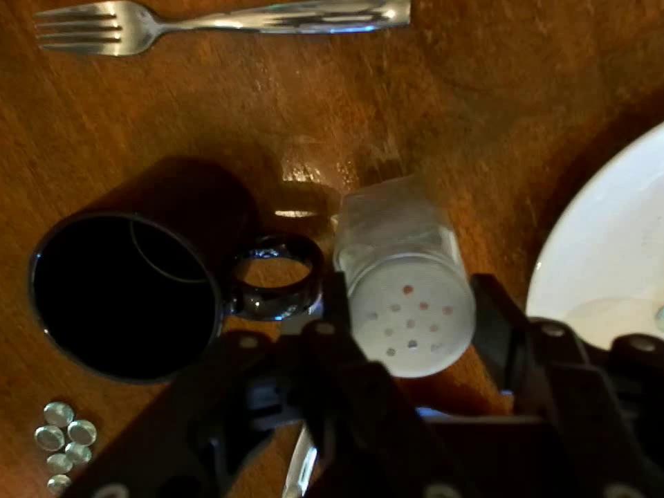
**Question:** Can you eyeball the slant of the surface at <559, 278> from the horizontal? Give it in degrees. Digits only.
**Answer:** 31

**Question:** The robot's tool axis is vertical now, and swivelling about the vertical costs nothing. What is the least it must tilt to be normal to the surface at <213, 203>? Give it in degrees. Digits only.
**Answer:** 89

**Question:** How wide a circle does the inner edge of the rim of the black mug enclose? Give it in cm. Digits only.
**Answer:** 7.5

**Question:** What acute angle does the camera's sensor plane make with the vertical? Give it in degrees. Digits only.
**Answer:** 68

